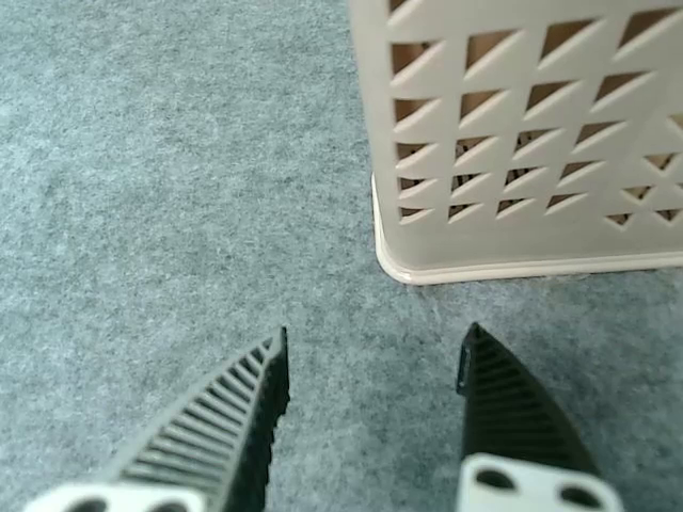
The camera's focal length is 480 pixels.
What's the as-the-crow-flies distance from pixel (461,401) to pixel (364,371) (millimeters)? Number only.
36
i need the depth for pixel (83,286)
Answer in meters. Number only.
0.216
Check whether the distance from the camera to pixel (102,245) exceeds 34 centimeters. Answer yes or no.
No
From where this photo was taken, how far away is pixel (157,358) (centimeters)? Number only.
19.4
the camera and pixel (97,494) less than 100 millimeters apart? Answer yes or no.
Yes
